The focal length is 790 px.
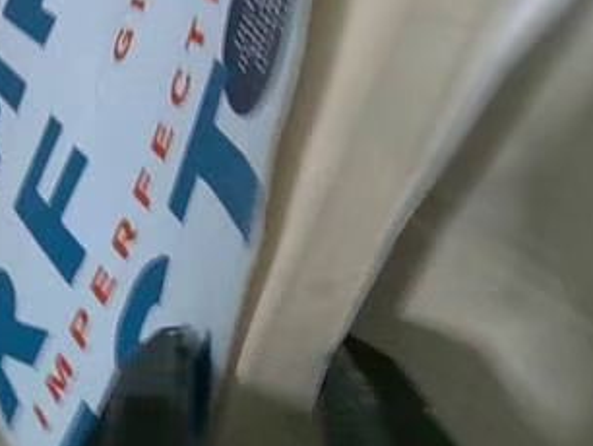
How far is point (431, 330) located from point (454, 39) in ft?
0.139

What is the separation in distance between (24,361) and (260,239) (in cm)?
8.6

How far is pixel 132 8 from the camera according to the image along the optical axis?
0.148 meters

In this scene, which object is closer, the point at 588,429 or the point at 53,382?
the point at 588,429

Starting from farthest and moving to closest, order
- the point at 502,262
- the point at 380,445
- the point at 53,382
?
the point at 53,382 > the point at 502,262 > the point at 380,445

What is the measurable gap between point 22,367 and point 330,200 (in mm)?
94

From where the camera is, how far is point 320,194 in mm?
92

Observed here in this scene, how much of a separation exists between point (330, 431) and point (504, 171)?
1.75 inches

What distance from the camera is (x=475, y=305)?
111 millimetres

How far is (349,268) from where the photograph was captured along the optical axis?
94mm

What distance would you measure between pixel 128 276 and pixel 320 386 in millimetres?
49

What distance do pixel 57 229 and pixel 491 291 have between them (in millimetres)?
89

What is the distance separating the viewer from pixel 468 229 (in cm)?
11.2

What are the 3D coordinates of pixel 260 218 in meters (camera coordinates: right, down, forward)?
(-0.004, -0.001, 0.095)

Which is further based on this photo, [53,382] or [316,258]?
[53,382]

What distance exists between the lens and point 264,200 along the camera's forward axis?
0.312 ft

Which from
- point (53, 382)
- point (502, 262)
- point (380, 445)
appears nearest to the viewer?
point (380, 445)

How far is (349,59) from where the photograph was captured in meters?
0.092

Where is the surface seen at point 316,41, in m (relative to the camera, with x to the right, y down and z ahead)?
(0.002, -0.022, 0.095)

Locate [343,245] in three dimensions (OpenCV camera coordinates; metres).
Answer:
(0.005, 0.003, 0.093)

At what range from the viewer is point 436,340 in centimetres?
11.4

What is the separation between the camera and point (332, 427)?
85 millimetres
